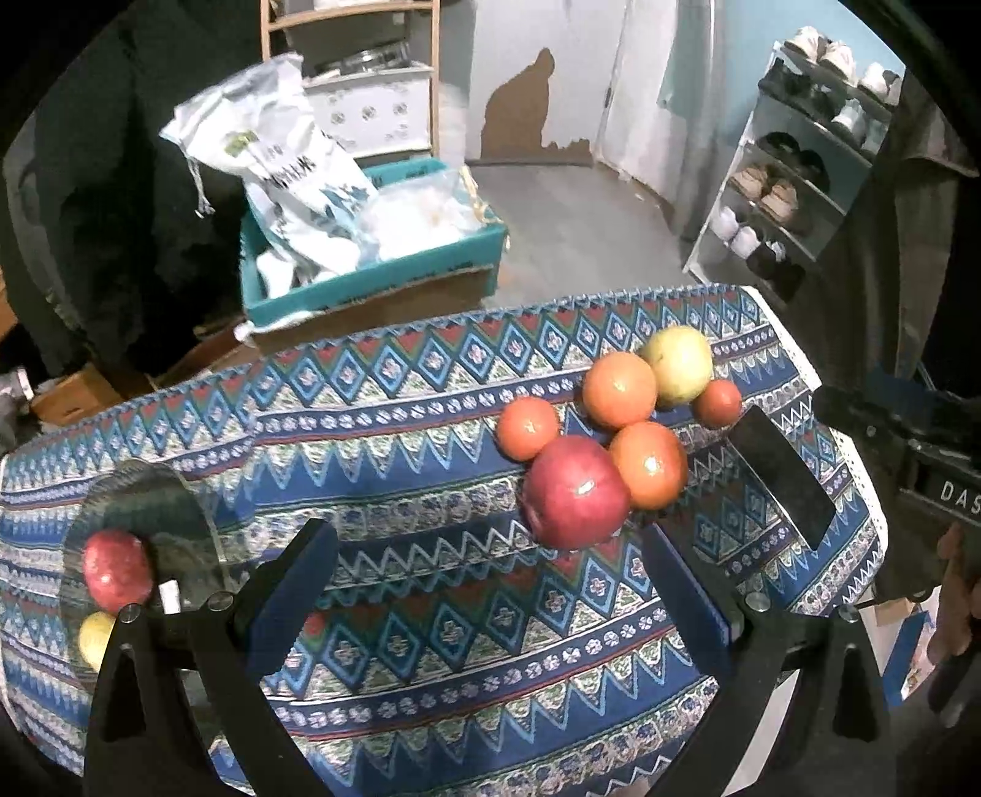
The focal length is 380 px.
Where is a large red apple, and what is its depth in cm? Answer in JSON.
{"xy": [574, 496], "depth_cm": 21.1}
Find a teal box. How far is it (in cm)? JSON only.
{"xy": [482, 247], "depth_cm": 46.6}
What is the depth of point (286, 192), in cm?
35.6
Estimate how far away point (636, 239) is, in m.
1.161
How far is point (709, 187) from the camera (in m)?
1.017
